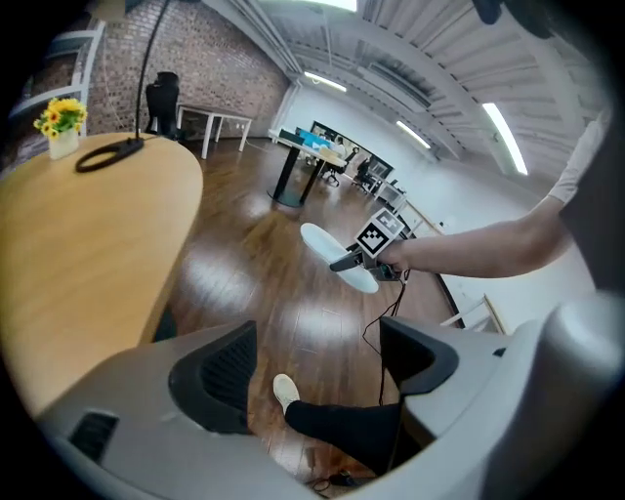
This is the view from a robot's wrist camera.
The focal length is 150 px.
Give me the depth of the surface at column 248, row 260.
Options: 0.25 m | 0.40 m | 0.66 m | 1.08 m

1.08 m

which is nearer, the surface at column 252, row 154 or the surface at column 215, row 218
Options: the surface at column 252, row 154 | the surface at column 215, row 218

the surface at column 215, row 218

The surface at column 284, row 330 is it farther from camera than the surface at column 297, row 265?
Options: No | Yes

No

depth from camera for the surface at column 439, row 310
Options: 2.04 m | 4.03 m | 1.03 m | 0.52 m

2.04 m

Based on this photo, what's the distance between the surface at column 439, row 310 and the surface at column 284, row 330?
Options: 2.79 m | 4.56 m

2.79 m

Under 5 m from the camera, the surface at column 336, row 205?
Options: Yes | No

Yes

